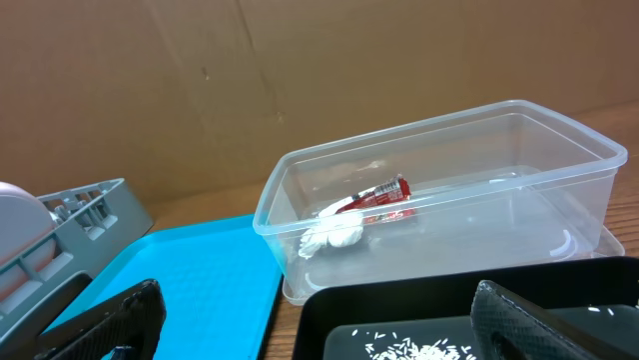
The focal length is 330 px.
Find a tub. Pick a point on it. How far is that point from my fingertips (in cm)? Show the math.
Where the fingertips would meet: at (316, 297), depth ~ 9.5 cm
Tub: at (559, 190), depth ~ 25.5 cm
Forward = object depth - fingertip depth = 25.5 - 9.5 = 16.0 cm
Right of the fingertips ~ 19.3 cm
Down from the fingertips ~ -2.5 cm
Straight-line distance = sqrt(forward**2 + right**2 + down**2) = sqrt(16.0**2 + 19.3**2 + (-2.5)**2) = 25.2 cm
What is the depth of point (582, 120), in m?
0.516
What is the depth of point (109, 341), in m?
0.072
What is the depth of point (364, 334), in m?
0.287
